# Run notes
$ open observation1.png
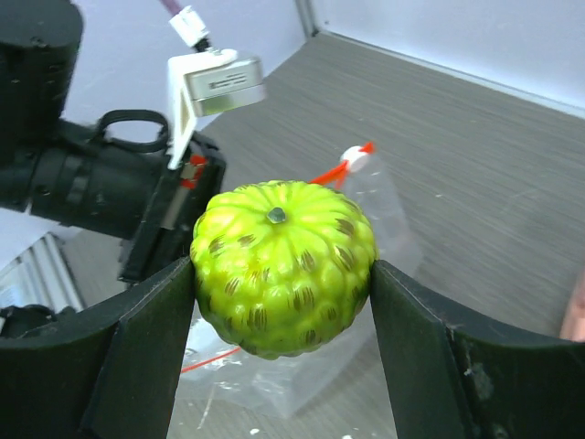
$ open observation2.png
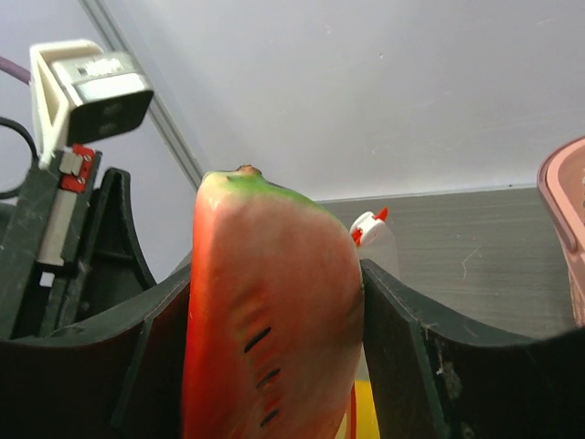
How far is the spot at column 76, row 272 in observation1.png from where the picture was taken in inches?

25.3 inches, roughly.

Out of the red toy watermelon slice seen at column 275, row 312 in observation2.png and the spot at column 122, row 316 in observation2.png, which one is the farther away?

The red toy watermelon slice seen at column 275, row 312 in observation2.png is the farther one.

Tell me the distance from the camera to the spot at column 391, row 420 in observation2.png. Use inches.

Roughly 3.9 inches from the viewpoint.

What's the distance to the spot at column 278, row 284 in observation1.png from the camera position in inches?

Its depth is about 4.7 inches.

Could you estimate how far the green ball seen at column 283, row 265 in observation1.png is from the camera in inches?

About 4.8 inches from the camera.

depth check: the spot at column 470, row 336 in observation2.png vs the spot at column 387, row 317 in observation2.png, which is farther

Probably the spot at column 387, row 317 in observation2.png.

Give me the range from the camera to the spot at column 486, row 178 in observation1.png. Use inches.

That's 18.9 inches.

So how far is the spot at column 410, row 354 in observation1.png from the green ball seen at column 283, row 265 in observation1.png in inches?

roughly 1.9 inches

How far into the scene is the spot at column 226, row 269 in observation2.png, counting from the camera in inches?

Its depth is about 3.9 inches.

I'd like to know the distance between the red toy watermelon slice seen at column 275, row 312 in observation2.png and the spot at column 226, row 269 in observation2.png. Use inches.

Around 0.9 inches, point to point.

